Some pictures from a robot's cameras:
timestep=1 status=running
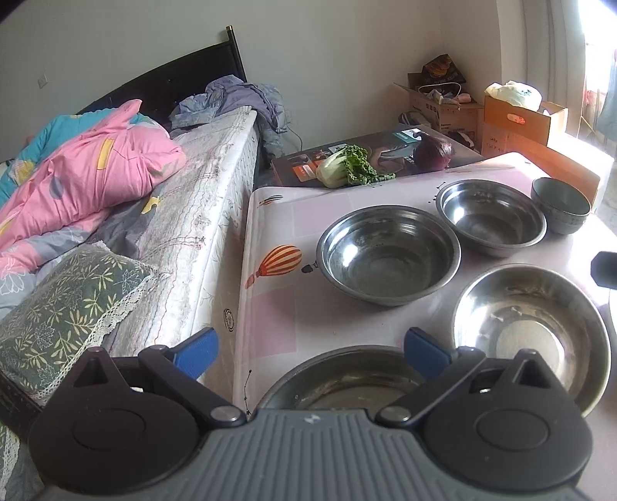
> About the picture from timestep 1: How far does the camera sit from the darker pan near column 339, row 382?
245 mm.
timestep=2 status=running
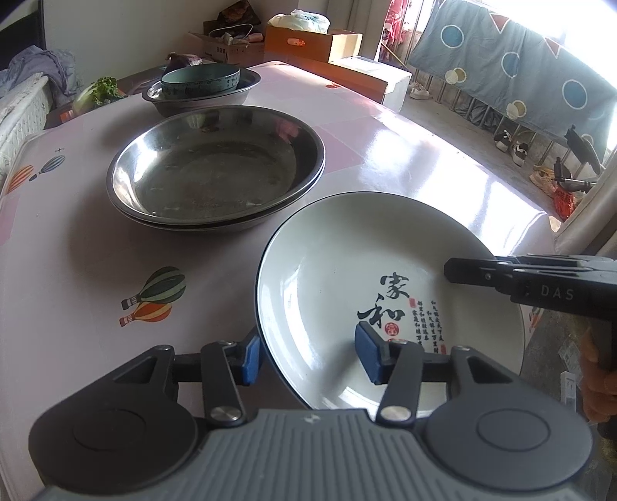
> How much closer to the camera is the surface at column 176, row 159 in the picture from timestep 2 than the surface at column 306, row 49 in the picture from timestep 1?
1116 mm.
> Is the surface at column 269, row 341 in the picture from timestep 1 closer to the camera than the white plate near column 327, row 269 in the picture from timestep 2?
Nope.
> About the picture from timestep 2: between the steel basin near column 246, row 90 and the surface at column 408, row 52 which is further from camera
The surface at column 408, row 52.
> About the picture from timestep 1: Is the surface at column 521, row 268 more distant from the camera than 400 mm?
Nope.
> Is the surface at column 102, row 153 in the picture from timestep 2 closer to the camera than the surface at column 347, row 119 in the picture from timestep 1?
Yep.
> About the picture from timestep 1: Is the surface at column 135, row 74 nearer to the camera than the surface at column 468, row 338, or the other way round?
The surface at column 468, row 338.
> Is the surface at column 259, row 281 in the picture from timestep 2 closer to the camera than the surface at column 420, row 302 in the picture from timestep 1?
Yep.
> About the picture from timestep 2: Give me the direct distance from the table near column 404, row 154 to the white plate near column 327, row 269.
235 mm.
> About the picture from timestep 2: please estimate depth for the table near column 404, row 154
338 mm.
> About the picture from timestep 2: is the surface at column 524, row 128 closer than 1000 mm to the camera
Nope.
